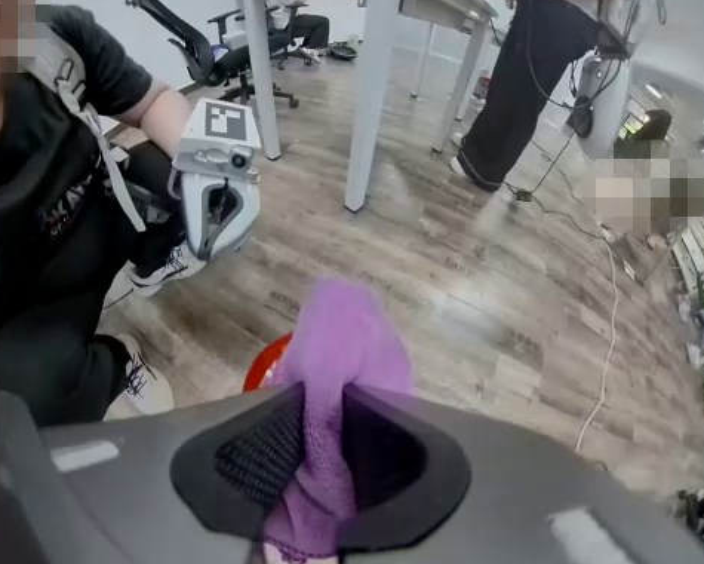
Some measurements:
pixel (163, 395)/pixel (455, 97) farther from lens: pixel (455, 97)
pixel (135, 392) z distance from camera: 37.9 cm
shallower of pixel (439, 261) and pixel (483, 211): pixel (439, 261)
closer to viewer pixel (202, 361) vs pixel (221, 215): pixel (221, 215)
